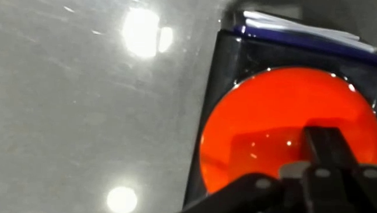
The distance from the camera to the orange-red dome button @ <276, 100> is 6.8 inches.
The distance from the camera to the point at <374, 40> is 10.4 inches.
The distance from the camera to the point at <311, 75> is 6.8 inches.
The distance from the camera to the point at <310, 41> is 7.7 inches.
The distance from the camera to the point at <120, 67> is 11.3 inches.
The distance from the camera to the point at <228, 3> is 10.6 inches.
